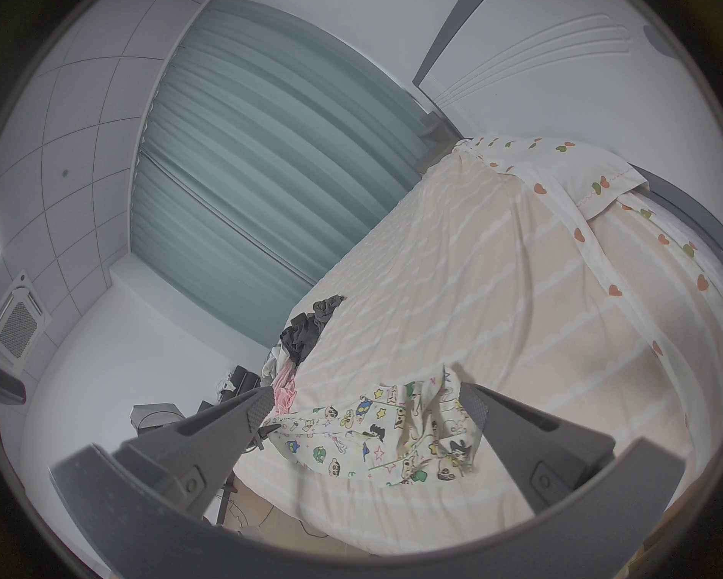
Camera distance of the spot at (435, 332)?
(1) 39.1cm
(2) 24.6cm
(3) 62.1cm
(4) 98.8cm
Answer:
(1) 39.1cm
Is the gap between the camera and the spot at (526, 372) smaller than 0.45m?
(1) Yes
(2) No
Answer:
(1) Yes
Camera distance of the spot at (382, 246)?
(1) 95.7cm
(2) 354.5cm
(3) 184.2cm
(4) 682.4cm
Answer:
(1) 95.7cm
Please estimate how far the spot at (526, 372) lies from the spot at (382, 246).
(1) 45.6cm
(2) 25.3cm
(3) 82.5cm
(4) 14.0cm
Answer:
(3) 82.5cm
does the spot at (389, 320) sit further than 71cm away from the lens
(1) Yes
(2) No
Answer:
(2) No
